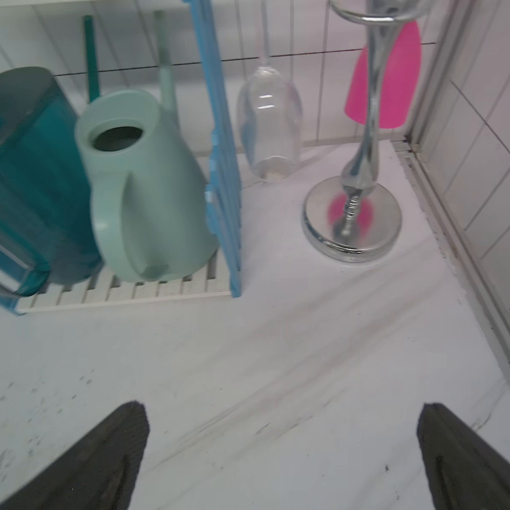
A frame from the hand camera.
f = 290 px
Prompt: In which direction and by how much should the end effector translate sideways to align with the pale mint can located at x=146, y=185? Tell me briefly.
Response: 13.2 cm to the left, approximately.

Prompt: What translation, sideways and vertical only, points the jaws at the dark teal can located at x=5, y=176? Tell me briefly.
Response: Translate 25.6 cm to the left and 3.2 cm up.

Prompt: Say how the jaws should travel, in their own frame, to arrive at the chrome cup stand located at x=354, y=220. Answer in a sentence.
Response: Shift 9.3 cm to the right, 5.2 cm down and 32.3 cm forward.

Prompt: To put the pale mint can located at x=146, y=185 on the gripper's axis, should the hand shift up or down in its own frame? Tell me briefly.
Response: Move the gripper up.

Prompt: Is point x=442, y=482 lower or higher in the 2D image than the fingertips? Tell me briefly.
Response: Point x=442, y=482 is lower in the 2D image.

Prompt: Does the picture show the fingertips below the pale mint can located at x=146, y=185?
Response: Yes.

